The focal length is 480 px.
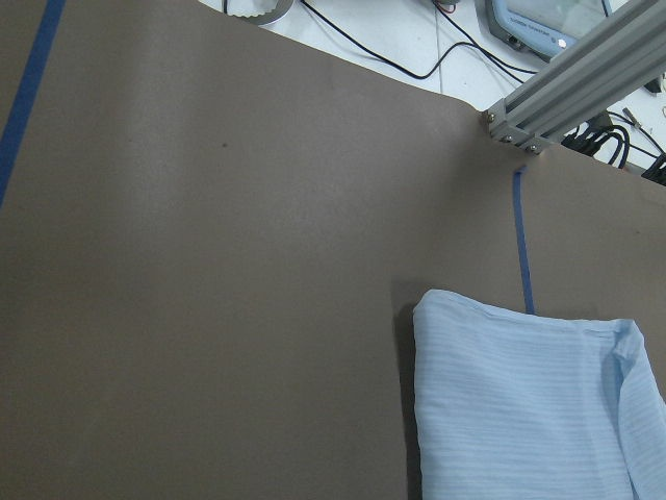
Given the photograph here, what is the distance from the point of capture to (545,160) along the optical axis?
49.9cm

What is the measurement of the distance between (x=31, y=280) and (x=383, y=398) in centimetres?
22.4

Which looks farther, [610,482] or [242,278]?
[610,482]

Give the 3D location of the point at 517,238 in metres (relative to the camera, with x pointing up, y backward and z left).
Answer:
(0.014, -0.443, -0.168)

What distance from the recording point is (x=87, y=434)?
24.7 centimetres

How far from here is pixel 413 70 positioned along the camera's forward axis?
2.041 feet

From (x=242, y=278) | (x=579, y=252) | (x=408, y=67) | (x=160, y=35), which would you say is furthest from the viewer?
(x=408, y=67)

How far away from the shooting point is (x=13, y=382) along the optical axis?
240 millimetres

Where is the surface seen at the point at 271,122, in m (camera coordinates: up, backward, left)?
(0.097, -0.362, 0.047)

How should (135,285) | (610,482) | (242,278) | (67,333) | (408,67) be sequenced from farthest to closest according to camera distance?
(408,67) → (610,482) → (242,278) → (135,285) → (67,333)

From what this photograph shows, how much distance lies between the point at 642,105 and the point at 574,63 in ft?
2.04

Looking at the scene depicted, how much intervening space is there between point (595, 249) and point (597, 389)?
143mm

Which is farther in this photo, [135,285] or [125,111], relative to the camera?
[125,111]

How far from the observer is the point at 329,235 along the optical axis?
35.3 cm

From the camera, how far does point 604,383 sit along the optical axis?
430mm

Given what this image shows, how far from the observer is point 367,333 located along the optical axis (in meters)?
0.34

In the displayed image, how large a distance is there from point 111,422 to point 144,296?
0.07 meters

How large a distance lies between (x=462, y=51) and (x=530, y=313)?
1.396 feet

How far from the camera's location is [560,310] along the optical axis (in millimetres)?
438

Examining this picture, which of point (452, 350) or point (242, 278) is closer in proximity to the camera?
point (242, 278)

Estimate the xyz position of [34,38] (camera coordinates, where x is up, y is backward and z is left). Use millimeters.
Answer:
(134, -301, 187)

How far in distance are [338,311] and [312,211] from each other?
0.07 metres

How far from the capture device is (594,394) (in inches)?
16.56
